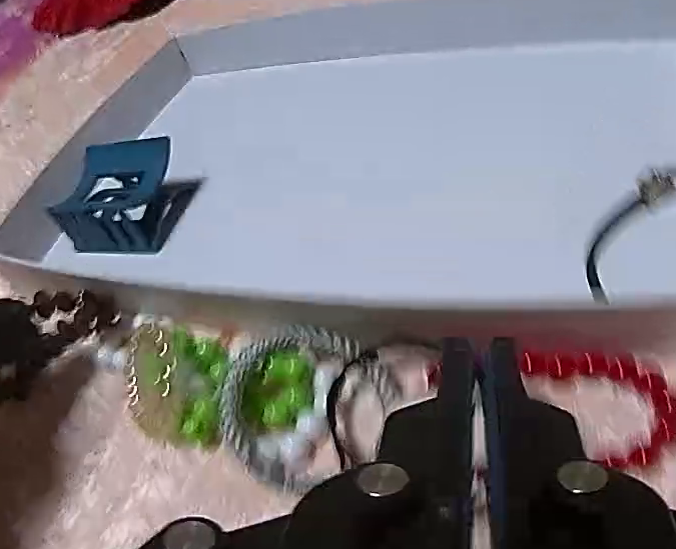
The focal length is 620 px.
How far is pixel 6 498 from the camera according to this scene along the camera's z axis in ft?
0.69

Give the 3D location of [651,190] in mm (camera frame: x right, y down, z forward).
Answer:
(113, -29, 202)

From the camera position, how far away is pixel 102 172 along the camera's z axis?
0.984 ft

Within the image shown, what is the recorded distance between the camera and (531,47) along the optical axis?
30.5cm

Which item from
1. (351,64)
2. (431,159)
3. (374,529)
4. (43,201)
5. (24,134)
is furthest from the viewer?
(24,134)

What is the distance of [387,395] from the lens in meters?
0.19

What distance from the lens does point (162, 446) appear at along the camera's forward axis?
0.674ft

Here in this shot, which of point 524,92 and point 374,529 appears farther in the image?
point 524,92

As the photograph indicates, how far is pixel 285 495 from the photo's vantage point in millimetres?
179

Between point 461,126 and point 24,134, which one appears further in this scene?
point 24,134

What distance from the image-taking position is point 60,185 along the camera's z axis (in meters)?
0.32

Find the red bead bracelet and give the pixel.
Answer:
(618,388)

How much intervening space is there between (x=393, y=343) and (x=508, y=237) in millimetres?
62

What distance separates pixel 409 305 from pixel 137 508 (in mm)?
115

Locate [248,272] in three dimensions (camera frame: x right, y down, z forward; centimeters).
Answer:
(-3.6, 0.0, 25.1)

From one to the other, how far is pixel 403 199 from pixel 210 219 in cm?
9.3

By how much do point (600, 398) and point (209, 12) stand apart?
1.471ft

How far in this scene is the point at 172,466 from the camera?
19.9 centimetres
